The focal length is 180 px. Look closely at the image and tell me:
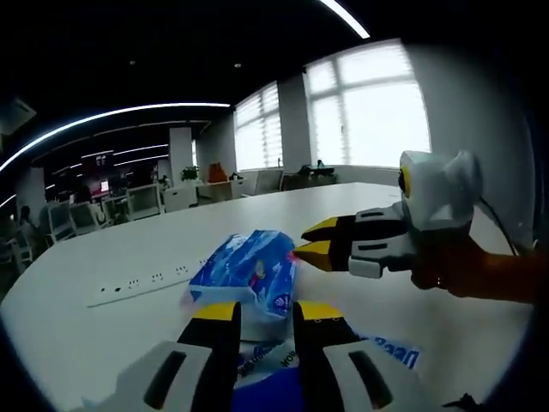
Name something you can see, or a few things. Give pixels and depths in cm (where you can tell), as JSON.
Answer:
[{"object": "blue tissue pack", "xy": [248, 273], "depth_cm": 16.7}, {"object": "white tabletop", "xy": [102, 330]}]

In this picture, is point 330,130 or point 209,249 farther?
point 330,130

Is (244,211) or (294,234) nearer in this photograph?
(294,234)

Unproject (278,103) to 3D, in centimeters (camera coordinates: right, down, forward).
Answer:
(11.1, -211.6, 290.2)

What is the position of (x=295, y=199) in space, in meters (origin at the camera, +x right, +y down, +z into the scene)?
(0.107, -0.082, 0.837)

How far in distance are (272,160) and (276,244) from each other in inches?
132.30

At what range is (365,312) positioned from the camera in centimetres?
15.4

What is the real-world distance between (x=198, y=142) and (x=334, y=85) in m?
4.523

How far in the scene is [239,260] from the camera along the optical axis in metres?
0.177

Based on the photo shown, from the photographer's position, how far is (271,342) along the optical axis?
0.122m

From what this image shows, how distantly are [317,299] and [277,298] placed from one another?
64 mm

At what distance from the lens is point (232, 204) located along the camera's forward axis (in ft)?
2.637

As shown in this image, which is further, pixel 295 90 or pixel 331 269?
pixel 295 90

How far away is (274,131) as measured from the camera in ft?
10.410

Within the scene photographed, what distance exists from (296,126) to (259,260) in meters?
2.931

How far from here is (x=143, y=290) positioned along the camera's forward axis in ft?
0.649

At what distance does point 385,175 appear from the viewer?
176.8cm

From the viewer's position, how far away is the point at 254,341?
12.6cm
